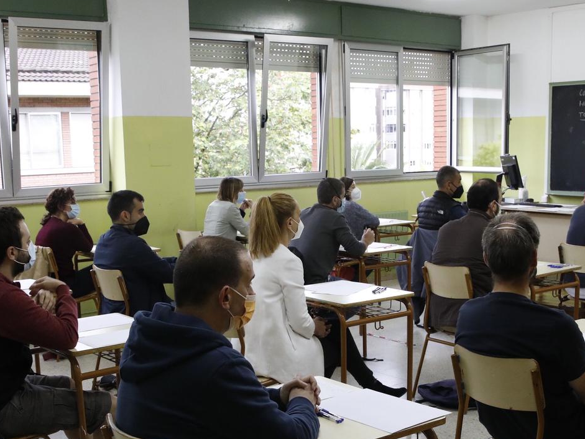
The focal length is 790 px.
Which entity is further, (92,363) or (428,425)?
(92,363)

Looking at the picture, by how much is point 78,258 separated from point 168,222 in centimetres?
130

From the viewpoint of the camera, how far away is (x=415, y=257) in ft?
17.5

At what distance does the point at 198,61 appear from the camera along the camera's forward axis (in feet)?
25.1

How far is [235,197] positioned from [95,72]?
1.87m

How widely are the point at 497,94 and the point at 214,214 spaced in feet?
15.2

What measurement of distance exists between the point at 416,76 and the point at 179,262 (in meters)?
7.75

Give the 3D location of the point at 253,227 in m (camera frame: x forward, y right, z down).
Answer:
(3.66, -0.18, 0.04)

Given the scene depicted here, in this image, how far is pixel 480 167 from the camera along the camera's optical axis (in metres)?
9.56

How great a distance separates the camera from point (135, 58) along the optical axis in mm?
6882

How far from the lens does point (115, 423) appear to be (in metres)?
1.95

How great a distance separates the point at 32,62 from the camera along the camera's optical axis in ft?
22.3

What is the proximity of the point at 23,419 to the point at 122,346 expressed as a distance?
0.47 m

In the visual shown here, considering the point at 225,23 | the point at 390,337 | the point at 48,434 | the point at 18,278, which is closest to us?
the point at 48,434

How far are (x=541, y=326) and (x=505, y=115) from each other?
23.4 ft

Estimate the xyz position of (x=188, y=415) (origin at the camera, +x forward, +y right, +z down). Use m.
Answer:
(1.77, -0.24, 0.45)

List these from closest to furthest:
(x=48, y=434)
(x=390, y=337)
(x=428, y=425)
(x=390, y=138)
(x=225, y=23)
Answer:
(x=428, y=425) < (x=48, y=434) < (x=390, y=337) < (x=225, y=23) < (x=390, y=138)

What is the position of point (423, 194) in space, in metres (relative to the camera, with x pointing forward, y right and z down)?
(9.26, 1.52, -0.28)

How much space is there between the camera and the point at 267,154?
26.8ft

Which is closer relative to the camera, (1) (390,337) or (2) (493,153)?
(1) (390,337)

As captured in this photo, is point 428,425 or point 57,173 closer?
point 428,425

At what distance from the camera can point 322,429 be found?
2.07m

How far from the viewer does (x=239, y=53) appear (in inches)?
311
